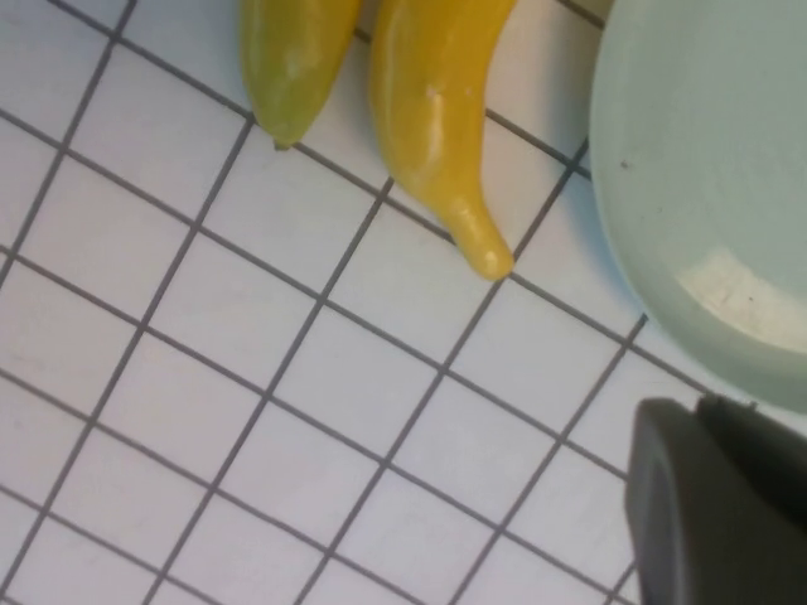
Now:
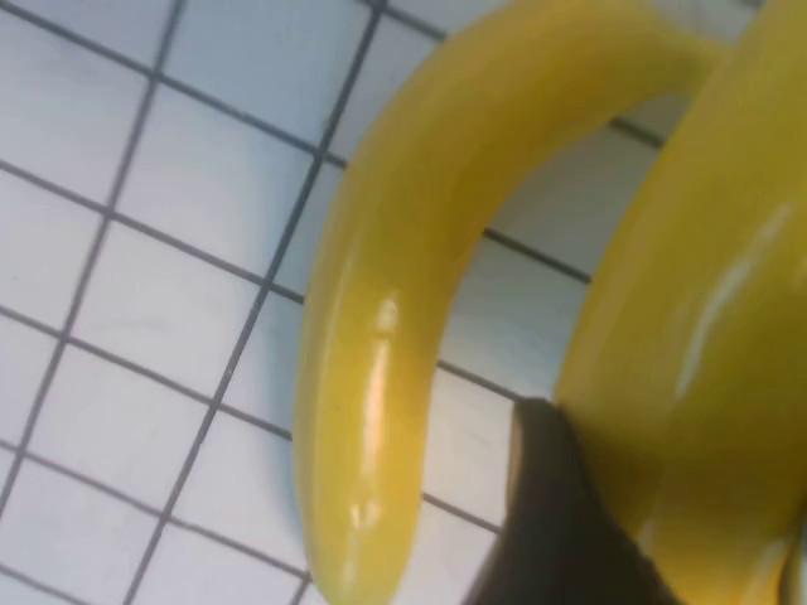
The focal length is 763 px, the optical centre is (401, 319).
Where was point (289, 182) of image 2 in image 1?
out of view
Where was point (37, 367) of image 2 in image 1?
out of view
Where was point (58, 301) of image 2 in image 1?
out of view
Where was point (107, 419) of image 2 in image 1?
out of view
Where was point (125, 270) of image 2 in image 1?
out of view
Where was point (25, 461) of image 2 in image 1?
out of view
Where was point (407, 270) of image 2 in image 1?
out of view
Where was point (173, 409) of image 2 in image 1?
out of view
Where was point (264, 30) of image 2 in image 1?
out of view
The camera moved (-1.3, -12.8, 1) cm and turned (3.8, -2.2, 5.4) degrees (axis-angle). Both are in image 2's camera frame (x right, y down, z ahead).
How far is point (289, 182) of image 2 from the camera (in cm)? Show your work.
Match in image 1: out of view, so can't triangulate
Depth by eye ≈ 22.0 cm
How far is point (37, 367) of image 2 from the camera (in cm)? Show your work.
Match in image 1: out of view, so can't triangulate
Depth by eye ≈ 23.3 cm
